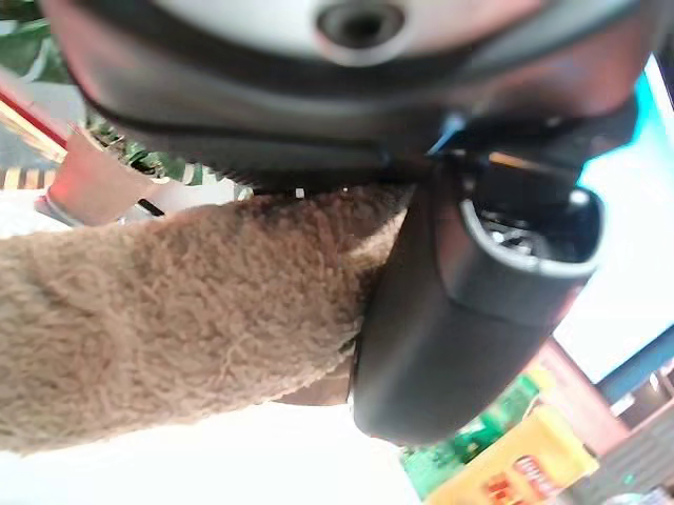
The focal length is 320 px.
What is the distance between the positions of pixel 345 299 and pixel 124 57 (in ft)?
0.211

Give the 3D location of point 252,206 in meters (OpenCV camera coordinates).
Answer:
(-0.027, -0.016, 0.088)

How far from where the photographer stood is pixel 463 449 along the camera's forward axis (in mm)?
400

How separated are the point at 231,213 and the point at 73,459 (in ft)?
0.758

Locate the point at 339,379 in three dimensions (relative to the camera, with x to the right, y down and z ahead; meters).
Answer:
(-0.004, 0.038, 0.107)

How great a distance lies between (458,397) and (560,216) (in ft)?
0.149

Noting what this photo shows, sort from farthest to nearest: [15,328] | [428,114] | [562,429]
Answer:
[562,429], [15,328], [428,114]

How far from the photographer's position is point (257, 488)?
28.6cm

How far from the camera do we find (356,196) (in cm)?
8.6

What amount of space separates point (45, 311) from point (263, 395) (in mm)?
62

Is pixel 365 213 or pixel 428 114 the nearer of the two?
pixel 428 114

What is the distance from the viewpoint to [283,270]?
89mm

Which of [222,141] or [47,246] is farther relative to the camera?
[47,246]

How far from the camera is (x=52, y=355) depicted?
0.084m

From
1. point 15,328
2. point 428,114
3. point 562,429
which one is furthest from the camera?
point 562,429

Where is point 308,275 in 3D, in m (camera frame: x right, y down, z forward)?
(-0.012, 0.002, 0.088)

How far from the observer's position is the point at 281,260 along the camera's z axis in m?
0.089

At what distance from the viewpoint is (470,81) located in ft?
0.157

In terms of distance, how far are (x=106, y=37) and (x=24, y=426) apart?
0.094 m

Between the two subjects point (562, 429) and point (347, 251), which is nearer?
point (347, 251)

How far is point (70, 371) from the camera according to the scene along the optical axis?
85 mm

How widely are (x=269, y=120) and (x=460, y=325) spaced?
0.168ft

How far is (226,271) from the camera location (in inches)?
3.46
